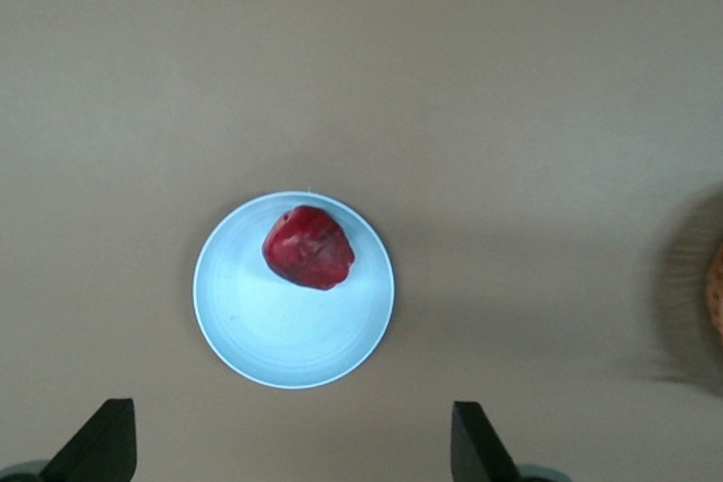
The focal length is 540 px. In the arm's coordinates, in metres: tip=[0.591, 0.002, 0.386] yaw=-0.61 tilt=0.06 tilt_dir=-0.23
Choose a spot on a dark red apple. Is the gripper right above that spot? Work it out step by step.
Dark red apple: pixel (305, 248)
Where the gripper would land: (297, 275)
Gap right in the image ≈ 0.007 m
Gap up in the image ≈ 0.026 m
Image right, in the arm's axes = (cos(yaw), sin(yaw)) = (cos(-0.61), sin(-0.61)) = (0.820, -0.573)
Image up, in the arm's axes = (-sin(yaw), cos(yaw)) = (0.573, 0.820)
Move = gap right × image right + gap up × image up = 0.007 × (0.820, -0.573) + 0.026 × (0.573, 0.820) = (0.021, 0.017) m
New position = tip + move = (0.591, 0.002) + (0.021, 0.017) = (0.612, 0.019) m
Distance to move = √(0.021² + 0.017²) = 0.027 m
Lined up (within 0.02 m)? 0.027 ≥ 0.02, so no
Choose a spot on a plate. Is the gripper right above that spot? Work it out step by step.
Plate: pixel (290, 335)
Where the gripper would land: (297, 275)
Gap right in the image ≈ -0.009 m
Gap up in the image ≈ -0.072 m
Image right, in the arm's axes = (cos(yaw), sin(yaw)) = (cos(-0.61), sin(-0.61)) = (0.820, -0.573)
Image up, in the arm's axes = (-sin(yaw), cos(yaw)) = (0.573, 0.820)
Move = gap right × image right + gap up × image up = -0.009 × (0.820, -0.573) + (-0.072) × (0.573, 0.820) = (-0.049, -0.054) m
New position = tip + move = (0.591, 0.002) + (-0.049, -0.054) = (0.542, -0.052) m
Distance to move = √((-0.049)² + (-0.054)²) = 0.073 m
Lined up (within 0.02 m)? 0.073 ≥ 0.02, so no
